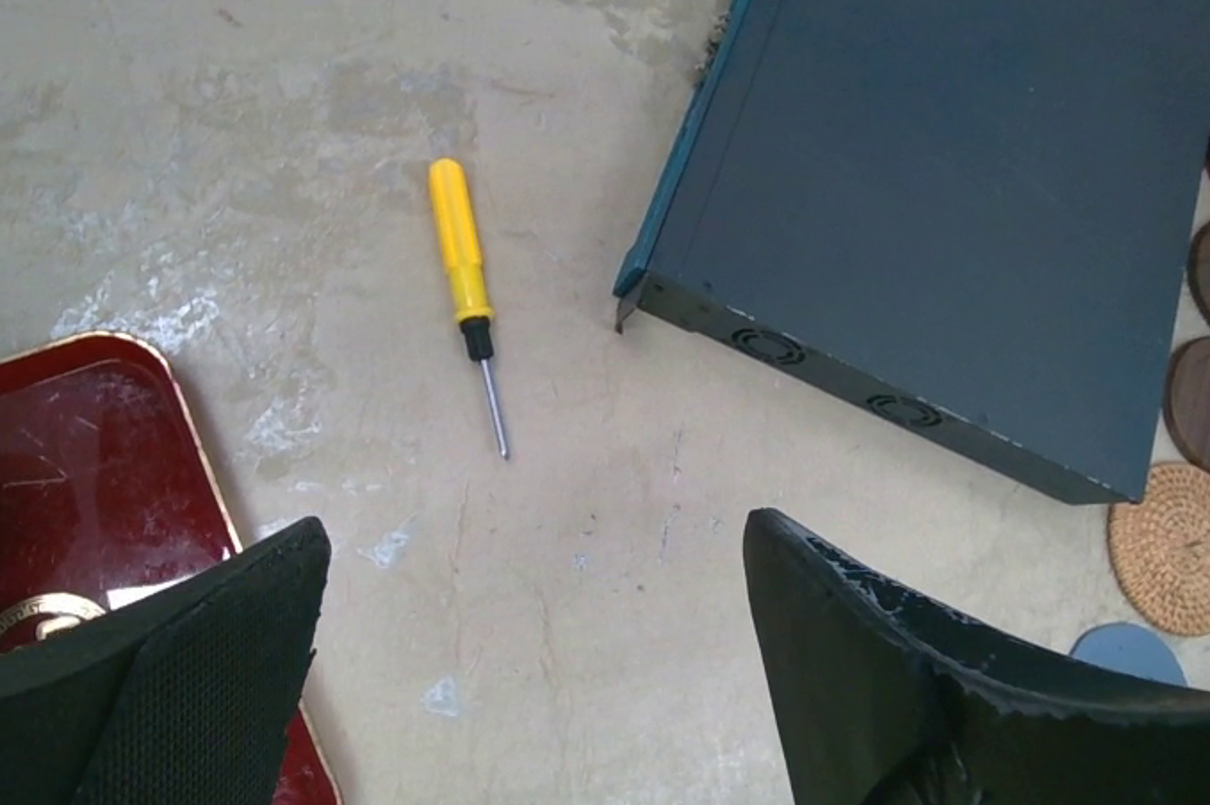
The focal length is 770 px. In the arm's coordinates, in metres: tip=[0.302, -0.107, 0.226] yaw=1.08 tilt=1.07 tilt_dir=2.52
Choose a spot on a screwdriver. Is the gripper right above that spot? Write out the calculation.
Screwdriver: at (446, 175)
Where the gripper would land: (457, 553)
Gap right in the image ≈ -0.013 m
Gap up in the image ≈ 0.175 m
Image right, in the arm's axes = (cos(yaw), sin(yaw)) = (cos(1.08), sin(1.08)) = (0.471, 0.882)
Image up, in the arm's axes = (-sin(yaw), cos(yaw)) = (-0.882, 0.471)
Move = gap right * image right + gap up * image up = -0.013 * (0.471, 0.882) + 0.175 * (-0.882, 0.471) = (-0.160, 0.071) m
New position = tip + move = (0.302, -0.107) + (-0.160, 0.071) = (0.142, -0.036) m
Length of the move = sqrt((-0.160)^2 + 0.071^2) = 0.175 m
Lined up (within 0.02 m)? 0.175 >= 0.02, so no
